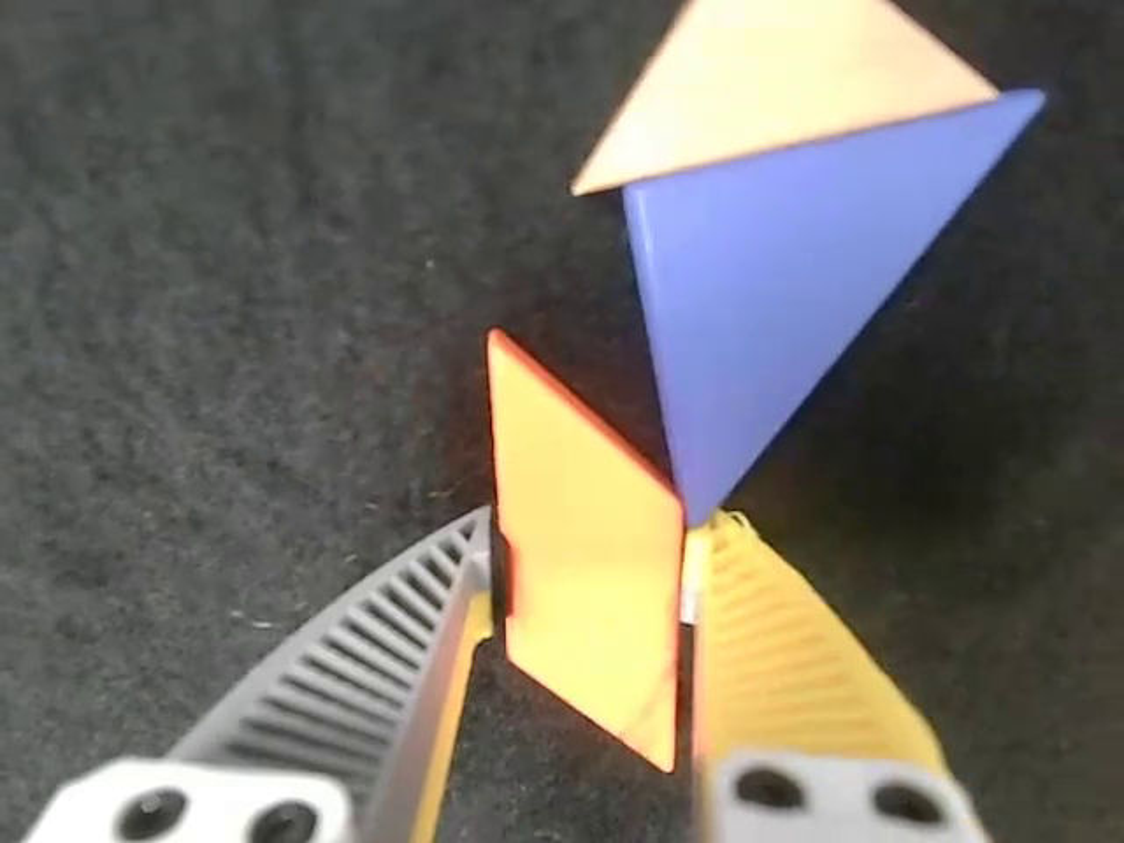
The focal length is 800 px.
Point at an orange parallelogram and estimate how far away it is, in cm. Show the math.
Position in the image: (587, 578)
Edge pixels: (507, 554), (684, 544)
Apparent span = √((684 − 507)² + (554 − 544)²) = 177 px
Real span ≈ 2.3 cm
Distance from the camera = focal length × real span ÷ apparent span = 800 × 2.3 ÷ 177 = 10.4 cm
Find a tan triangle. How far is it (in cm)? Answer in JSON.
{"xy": [775, 79], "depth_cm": 8.6}
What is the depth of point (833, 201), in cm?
8.7
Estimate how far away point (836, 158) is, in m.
0.086
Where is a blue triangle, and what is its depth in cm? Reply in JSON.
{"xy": [792, 264], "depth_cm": 9.0}
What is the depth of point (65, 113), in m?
0.090
